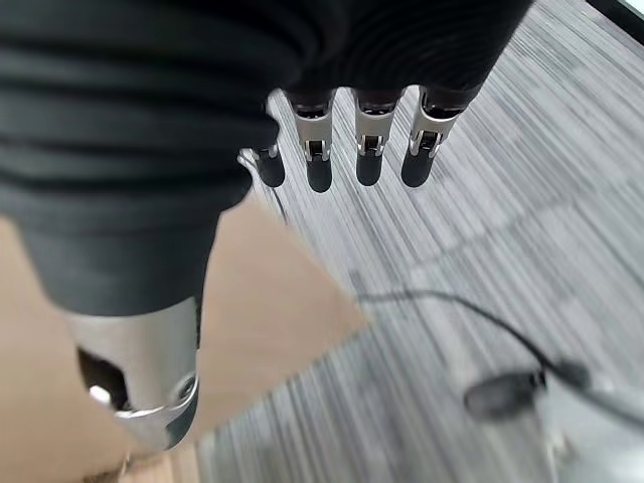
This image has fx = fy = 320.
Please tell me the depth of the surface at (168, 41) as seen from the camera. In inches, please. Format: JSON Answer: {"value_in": 1.5}
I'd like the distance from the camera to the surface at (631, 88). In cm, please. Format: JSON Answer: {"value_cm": 64.9}
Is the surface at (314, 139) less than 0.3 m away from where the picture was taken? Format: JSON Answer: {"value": true}
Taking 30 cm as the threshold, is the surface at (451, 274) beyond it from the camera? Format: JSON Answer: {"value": true}
